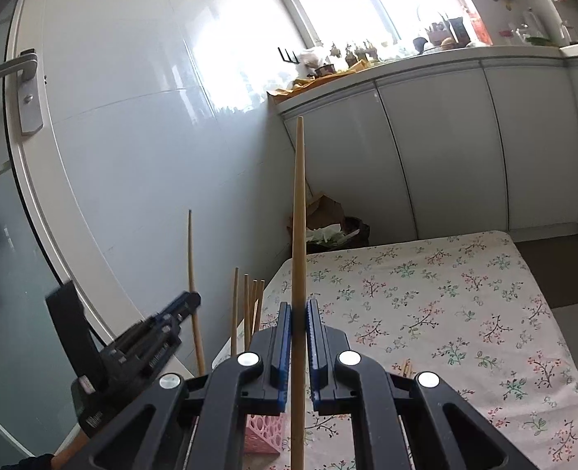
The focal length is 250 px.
Q1. The floral-covered counter @ x=447, y=305 is how far from the spot at x=459, y=177? [cm] No need to be exact. Write numbers in words.
A1. Sixty-one centimetres.

Q2. I'd like to know how much farther the spot at x=459, y=177 is than the floral-covered counter @ x=447, y=305 from where the camera is. [cm] No need to be exact. Write numbers in words.
A2. Thirty-nine centimetres.

Q3. Let me know the depth of the spot at x=426, y=61. [cm] No need to be exact. Write numbers in words.
A3. Fifty-nine centimetres.

Q4. Who is nearer to the camera, the spot at x=97, y=258 or the spot at x=336, y=347?
A4. The spot at x=336, y=347.

Q5. The spot at x=141, y=292 further away than the spot at x=284, y=371?
A5. Yes.

Q6. In this photo, does the spot at x=252, y=380 lie less than 3.2 centimetres from the point the shot was taken from?
A6. No.

